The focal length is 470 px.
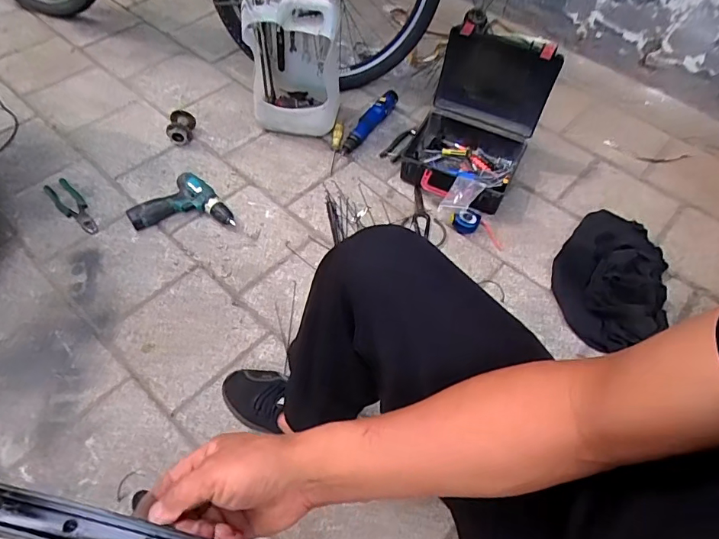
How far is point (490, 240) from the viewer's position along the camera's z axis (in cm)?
114.7

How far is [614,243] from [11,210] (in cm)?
141.3

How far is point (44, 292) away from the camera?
1.005m

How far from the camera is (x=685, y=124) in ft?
4.619

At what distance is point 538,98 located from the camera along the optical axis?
3.942 feet

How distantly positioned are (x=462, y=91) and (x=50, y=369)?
3.659 feet

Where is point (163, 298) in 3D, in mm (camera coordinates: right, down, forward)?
(-421, 63, 1015)

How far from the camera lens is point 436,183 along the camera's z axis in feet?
3.818

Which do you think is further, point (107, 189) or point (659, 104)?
point (659, 104)

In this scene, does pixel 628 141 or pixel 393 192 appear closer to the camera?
pixel 393 192

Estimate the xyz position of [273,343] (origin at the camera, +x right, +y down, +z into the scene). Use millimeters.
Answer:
(-177, 152, 976)

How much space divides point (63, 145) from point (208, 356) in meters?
0.736

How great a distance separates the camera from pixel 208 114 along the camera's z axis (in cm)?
131.0

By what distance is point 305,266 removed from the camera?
3.533ft

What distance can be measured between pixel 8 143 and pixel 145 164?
14.07 inches

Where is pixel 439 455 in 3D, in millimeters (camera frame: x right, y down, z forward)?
(64, 150, 381)

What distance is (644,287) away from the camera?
102.4cm

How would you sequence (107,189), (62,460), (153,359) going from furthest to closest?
1. (107,189)
2. (153,359)
3. (62,460)

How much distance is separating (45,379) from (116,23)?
119.3 centimetres

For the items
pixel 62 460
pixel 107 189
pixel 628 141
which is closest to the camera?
pixel 62 460

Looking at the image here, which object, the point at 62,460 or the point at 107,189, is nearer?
the point at 62,460

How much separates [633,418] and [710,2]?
1.506 meters

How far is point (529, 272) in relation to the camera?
1112 millimetres
